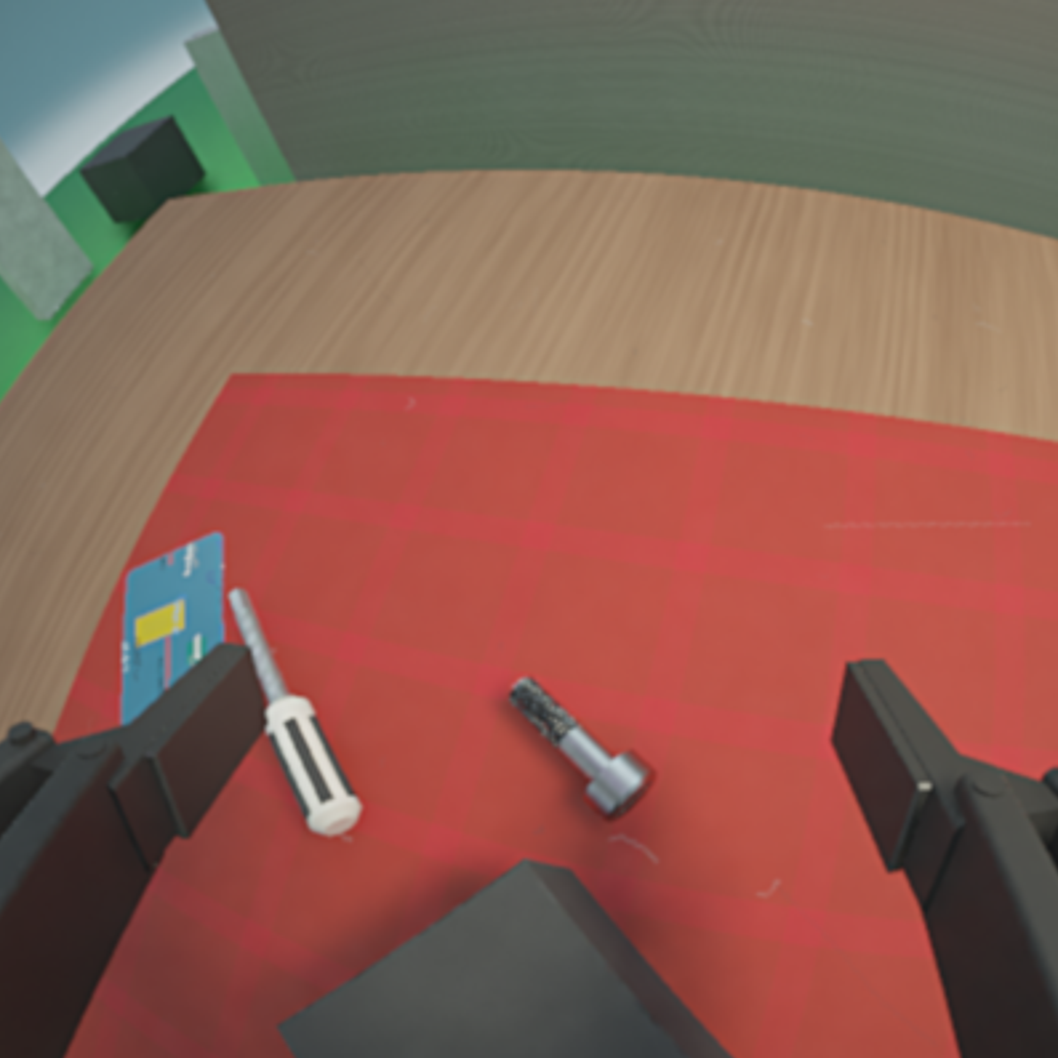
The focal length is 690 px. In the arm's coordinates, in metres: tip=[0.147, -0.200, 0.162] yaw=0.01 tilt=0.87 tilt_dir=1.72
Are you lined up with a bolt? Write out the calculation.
Bolt: at (587, 752)
Going straight down, the gripper lands at: (602, 773)
Gap right in the image: about -0.005 m
Gap up in the image: about 0.006 m
Image right, in the arm's axes = (cos(yaw), sin(yaw)) = (cos(0.01), sin(0.01)) = (1.000, 0.010)
Image up, in the arm's axes = (-sin(yaw), cos(yaw)) = (-0.010, 1.000)
Move = gap right * image right + gap up * image up = -0.005 * (1.000, 0.010) + 0.006 * (-0.010, 1.000) = (-0.005, 0.006) m
Target = tip + move = (0.147, -0.200) + (-0.005, 0.006) = (0.142, -0.194) m
Distance to move = sqrt((-0.005)^2 + 0.006^2) = 0.008 m
Lined up (within 0.02 m)? 0.008 < 0.02, so yes
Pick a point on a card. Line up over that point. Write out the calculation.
Card: at (169, 619)
Going straight down, the gripper lands at: (602, 773)
Gap right in the image: about -0.176 m
Gap up in the image: about 0.055 m
Image right, in the arm's axes = (cos(yaw), sin(yaw)) = (cos(0.01), sin(0.01)) = (1.000, 0.010)
Image up, in the arm's axes = (-sin(yaw), cos(yaw)) = (-0.010, 1.000)
Move = gap right * image right + gap up * image up = -0.176 * (1.000, 0.010) + 0.055 * (-0.010, 1.000) = (-0.177, 0.053) m
Target = tip + move = (0.147, -0.200) + (-0.177, 0.053) = (-0.030, -0.147) m
Distance to move = sqrt((-0.177)^2 + 0.053^2) = 0.185 m
Lined up already (within 0.02 m)? 0.185 >= 0.02, so no
